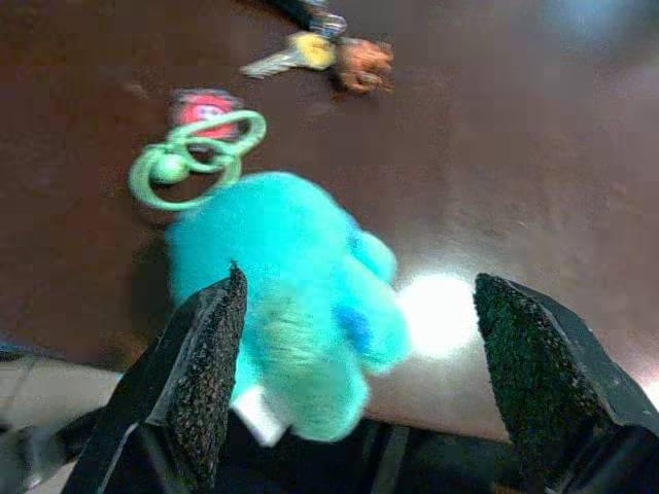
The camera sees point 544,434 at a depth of 8 centimetres.
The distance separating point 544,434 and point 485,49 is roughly 26 centimetres.
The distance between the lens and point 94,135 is 19 centimetres.
